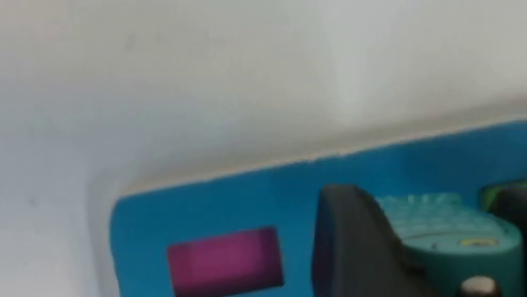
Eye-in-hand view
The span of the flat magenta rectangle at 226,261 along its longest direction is 0.023 meters.
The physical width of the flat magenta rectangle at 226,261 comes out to 0.012 meters.
